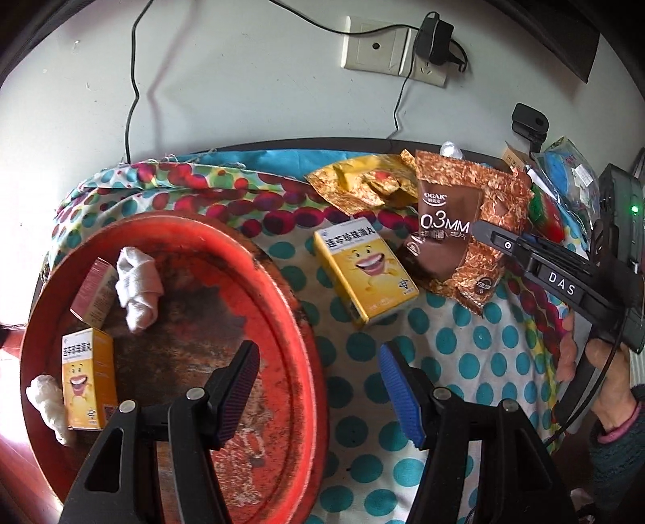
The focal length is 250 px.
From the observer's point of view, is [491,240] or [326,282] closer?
[491,240]

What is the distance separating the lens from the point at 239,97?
26.0 centimetres

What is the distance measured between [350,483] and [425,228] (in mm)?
212

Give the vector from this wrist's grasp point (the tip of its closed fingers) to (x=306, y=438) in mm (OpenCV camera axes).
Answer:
(-8, 69, 6)

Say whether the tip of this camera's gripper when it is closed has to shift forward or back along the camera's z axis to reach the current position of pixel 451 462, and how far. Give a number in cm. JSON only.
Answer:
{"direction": "back", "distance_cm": 8.8}

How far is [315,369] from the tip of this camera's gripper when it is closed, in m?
0.02

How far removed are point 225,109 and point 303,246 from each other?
0.786 ft

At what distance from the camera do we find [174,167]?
0.25 meters

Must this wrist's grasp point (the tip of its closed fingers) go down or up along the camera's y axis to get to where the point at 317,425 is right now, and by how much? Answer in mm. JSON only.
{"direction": "down", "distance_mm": 48}

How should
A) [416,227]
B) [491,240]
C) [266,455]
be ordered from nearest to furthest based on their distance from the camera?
[266,455], [491,240], [416,227]

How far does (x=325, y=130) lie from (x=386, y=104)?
108mm

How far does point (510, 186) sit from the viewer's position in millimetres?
154

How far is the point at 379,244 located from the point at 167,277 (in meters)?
0.20

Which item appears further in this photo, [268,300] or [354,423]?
[268,300]

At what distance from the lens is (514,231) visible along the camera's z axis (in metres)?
0.16

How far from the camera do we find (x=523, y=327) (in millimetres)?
203

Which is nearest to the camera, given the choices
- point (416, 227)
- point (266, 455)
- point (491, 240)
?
point (266, 455)

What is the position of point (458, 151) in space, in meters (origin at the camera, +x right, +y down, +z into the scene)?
(0.212, -0.193, 0.296)

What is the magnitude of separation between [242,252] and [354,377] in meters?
0.13

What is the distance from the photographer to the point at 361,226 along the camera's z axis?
0.21m

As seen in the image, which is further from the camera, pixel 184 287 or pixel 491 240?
pixel 184 287

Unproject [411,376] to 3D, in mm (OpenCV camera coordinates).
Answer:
(36, 37, 85)

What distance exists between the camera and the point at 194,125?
0.28 metres

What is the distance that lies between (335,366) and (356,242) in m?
0.10

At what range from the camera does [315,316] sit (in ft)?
0.65

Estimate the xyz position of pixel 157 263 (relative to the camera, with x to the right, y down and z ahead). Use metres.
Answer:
(-0.160, -0.015, 0.209)

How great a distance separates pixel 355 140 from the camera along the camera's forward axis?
1.140 feet
